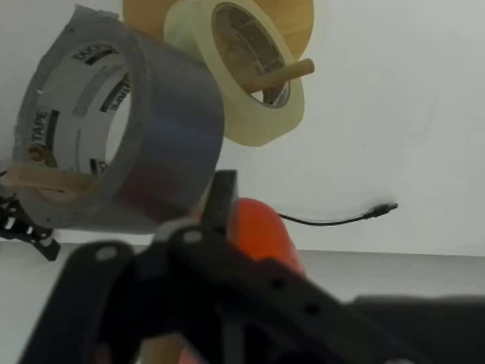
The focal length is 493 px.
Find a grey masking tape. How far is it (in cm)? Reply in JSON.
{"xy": [181, 129], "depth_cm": 22.0}
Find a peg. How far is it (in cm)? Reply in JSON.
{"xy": [50, 178], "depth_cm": 23.1}
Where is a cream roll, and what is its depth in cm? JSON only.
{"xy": [258, 127], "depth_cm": 30.7}
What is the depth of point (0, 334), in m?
0.606
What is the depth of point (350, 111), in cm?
50.2
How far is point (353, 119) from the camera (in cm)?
50.9
